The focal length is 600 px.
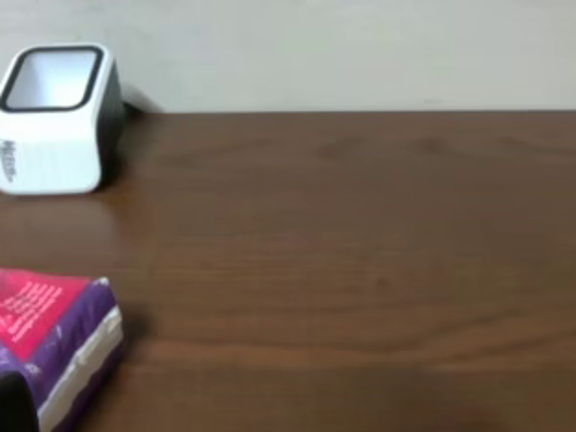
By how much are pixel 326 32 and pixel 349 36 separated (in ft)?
0.07

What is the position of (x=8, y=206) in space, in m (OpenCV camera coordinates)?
(-0.216, -0.007, 0.481)

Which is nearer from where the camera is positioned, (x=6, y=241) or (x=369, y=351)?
(x=369, y=351)

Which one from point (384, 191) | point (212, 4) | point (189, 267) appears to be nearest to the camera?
point (189, 267)

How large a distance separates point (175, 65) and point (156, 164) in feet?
0.35

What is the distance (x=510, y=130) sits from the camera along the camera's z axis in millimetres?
548

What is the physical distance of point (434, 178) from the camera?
48.0 cm

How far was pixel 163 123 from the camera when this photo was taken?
597 mm

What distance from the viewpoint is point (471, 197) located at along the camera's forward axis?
453mm

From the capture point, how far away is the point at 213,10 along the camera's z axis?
0.54 m

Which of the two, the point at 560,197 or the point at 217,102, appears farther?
the point at 217,102

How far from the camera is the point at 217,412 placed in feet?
0.99

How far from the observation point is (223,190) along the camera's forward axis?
1.581 ft

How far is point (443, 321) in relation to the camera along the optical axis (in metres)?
0.34

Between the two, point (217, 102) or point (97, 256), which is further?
point (217, 102)

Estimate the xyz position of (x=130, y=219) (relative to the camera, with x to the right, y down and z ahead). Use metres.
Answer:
(-0.116, 0.003, 0.456)

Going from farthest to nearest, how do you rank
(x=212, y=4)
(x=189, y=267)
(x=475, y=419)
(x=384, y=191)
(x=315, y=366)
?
(x=212, y=4) → (x=384, y=191) → (x=189, y=267) → (x=315, y=366) → (x=475, y=419)

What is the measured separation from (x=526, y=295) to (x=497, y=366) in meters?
0.06

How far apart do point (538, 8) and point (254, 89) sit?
26.8 cm

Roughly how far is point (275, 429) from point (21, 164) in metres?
0.29

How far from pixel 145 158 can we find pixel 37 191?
0.10 meters

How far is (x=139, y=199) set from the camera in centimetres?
47.8

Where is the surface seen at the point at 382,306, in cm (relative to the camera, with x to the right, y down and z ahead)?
(5.7, 5.4, 35.8)
